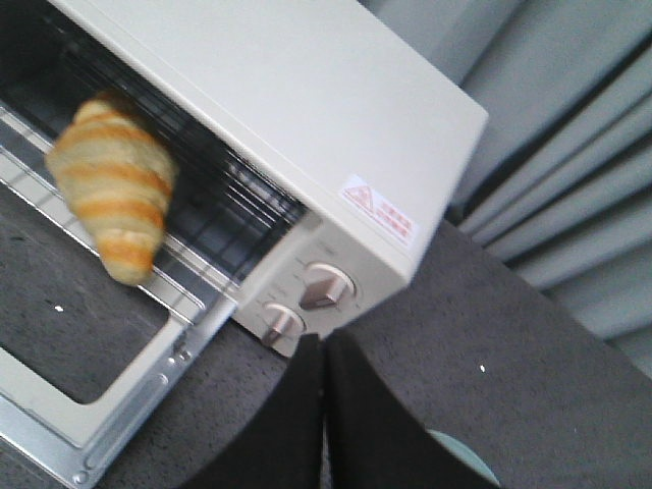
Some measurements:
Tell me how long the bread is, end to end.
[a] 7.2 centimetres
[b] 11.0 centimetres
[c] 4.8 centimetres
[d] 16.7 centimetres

b

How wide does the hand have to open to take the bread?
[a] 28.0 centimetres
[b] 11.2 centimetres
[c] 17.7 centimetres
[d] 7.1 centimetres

d

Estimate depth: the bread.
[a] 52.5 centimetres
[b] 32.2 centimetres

b

